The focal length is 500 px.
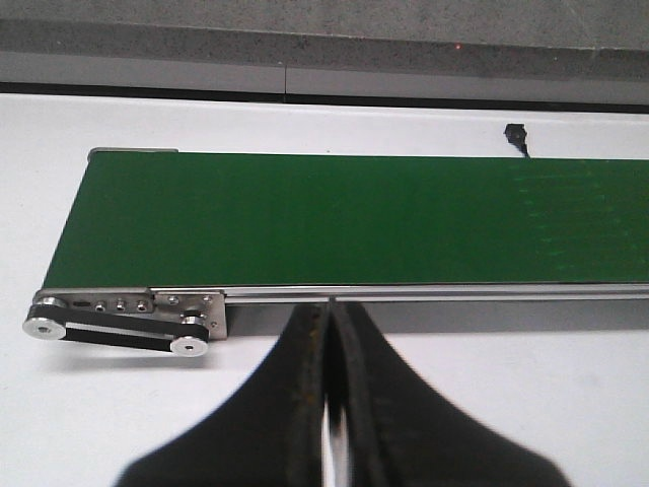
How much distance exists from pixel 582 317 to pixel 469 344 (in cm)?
11.5

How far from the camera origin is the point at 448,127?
2.060ft

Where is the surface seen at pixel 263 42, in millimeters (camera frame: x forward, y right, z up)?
(571, -71, 205)

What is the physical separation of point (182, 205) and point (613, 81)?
22.23 inches

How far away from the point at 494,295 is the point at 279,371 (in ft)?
1.105

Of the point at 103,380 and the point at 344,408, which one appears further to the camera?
the point at 103,380

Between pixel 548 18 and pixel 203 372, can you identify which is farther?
pixel 548 18

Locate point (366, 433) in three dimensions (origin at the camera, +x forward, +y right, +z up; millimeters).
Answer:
(69, 6, -29)

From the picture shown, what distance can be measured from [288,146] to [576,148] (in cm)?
35.4

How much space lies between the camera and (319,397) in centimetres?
8.1

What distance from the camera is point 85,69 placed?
598mm

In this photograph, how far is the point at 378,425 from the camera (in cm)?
6.8

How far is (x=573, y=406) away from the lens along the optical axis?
0.395 m

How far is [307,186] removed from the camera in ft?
1.443

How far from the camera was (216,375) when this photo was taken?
0.391m

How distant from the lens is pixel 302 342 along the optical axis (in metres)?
0.097

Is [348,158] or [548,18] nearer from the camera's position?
[348,158]

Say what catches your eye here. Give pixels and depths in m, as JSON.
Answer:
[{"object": "small black fitting", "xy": [518, 134], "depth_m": 0.608}]
